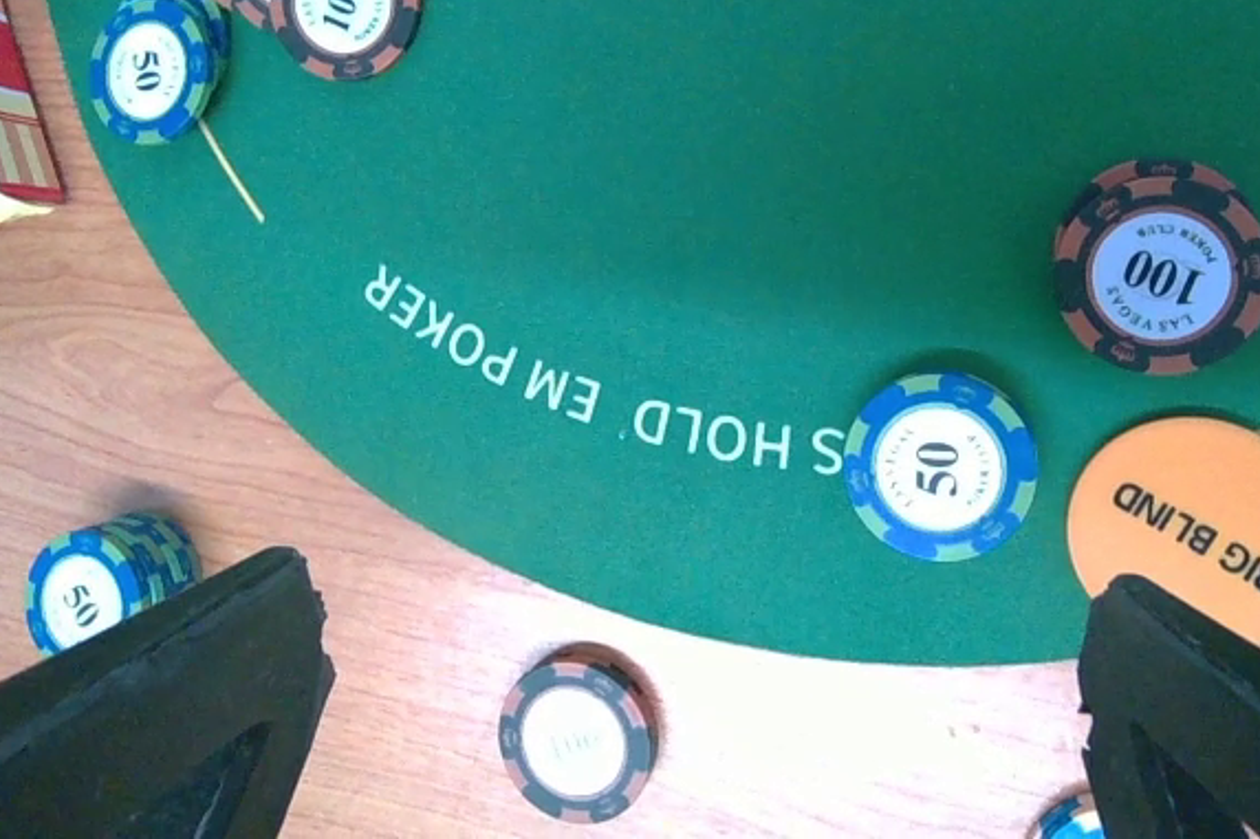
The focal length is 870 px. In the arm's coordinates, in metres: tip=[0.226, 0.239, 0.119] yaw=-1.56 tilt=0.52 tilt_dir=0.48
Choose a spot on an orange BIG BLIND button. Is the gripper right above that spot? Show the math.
Orange BIG BLIND button: at (1190, 503)
Spot straight below the gripper: (829, 461)
Error right in the picture ≈ 0.075 m
Error up in the picture ≈ -0.005 m
Picture right, in the arm's axes = (cos(yaw), sin(yaw)) = (cos(-1.56), sin(-1.56)) = (0.011, -1.000)
Picture up, in the arm's axes = (-sin(yaw), cos(yaw)) = (1.000, 0.011)
Move = error right · picture right + error up · picture up = 0.075 · (0.011, -1.000) + (-0.005) · (1.000, 0.011) = (-0.004, -0.075) m
New position = tip + move = (0.226, 0.239) + (-0.004, -0.075) = (0.222, 0.164) m
Length of the move = √((-0.004)² + (-0.075)²) = 0.075 m
Lined up (within 0.02 m)? 0.075 ≥ 0.02, so no
